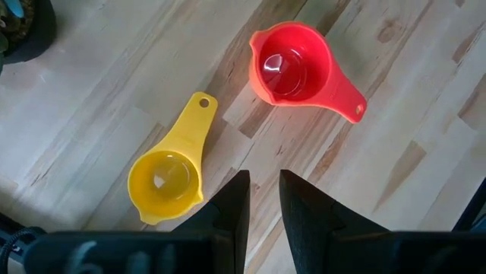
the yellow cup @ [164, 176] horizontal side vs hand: left
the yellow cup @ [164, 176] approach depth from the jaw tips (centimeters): 15.2
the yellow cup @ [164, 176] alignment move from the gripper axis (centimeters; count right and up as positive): (-10.2, -8.1)
